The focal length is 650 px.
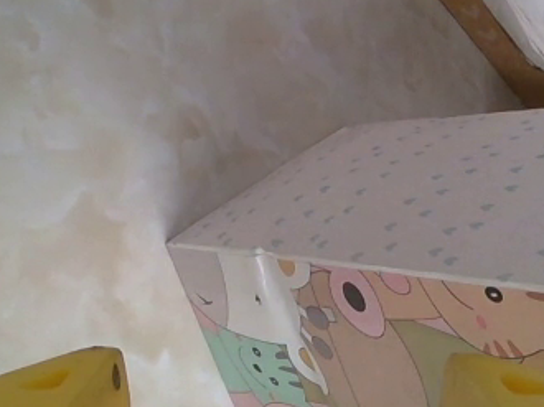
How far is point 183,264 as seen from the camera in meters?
0.24

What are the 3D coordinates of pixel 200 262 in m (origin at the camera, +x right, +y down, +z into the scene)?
(-0.025, 0.020, 0.229)

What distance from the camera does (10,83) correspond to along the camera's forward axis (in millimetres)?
202

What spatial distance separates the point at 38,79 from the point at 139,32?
43mm

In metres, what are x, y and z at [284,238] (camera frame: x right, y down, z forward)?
(0.004, 0.010, 0.200)

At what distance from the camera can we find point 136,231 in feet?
0.77

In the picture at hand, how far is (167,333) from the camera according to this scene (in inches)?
9.57

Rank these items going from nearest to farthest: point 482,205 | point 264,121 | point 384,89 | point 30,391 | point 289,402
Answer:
1. point 30,391
2. point 482,205
3. point 289,402
4. point 264,121
5. point 384,89

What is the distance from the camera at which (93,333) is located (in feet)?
0.73

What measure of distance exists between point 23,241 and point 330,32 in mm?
168

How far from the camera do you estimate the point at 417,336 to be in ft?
0.54

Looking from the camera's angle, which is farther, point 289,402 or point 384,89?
point 384,89

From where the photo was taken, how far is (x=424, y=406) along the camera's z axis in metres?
0.18

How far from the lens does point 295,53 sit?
28.4cm

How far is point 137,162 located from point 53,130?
33mm

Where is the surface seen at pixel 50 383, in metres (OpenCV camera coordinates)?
(-0.028, 0.022, 0.083)

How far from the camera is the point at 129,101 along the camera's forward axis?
9.06 inches

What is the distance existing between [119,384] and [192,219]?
15.7 centimetres

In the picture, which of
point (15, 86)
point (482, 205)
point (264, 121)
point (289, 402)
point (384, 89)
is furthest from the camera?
point (384, 89)

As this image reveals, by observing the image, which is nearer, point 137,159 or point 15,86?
point 15,86

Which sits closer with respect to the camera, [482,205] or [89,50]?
[482,205]

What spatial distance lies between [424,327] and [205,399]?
0.12 metres

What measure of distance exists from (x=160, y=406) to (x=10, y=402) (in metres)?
0.17
